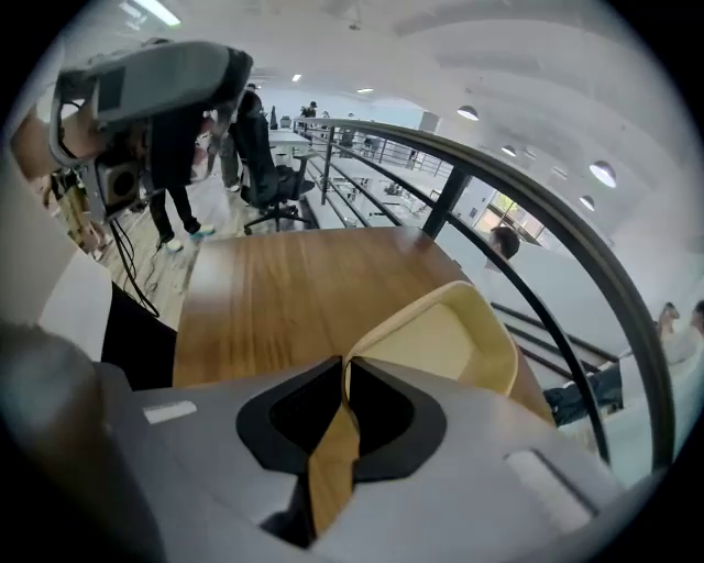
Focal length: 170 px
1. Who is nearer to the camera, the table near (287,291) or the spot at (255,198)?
table near (287,291)
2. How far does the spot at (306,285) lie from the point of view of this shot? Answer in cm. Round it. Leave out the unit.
27
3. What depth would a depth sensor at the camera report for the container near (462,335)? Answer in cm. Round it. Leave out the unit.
15
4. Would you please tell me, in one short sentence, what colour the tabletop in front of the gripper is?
The tabletop is brown.
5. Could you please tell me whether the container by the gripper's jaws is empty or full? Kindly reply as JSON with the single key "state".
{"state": "empty"}
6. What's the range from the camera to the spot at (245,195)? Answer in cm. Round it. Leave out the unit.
113
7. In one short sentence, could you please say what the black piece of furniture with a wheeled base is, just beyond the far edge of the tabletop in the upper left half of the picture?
It is an office chair.
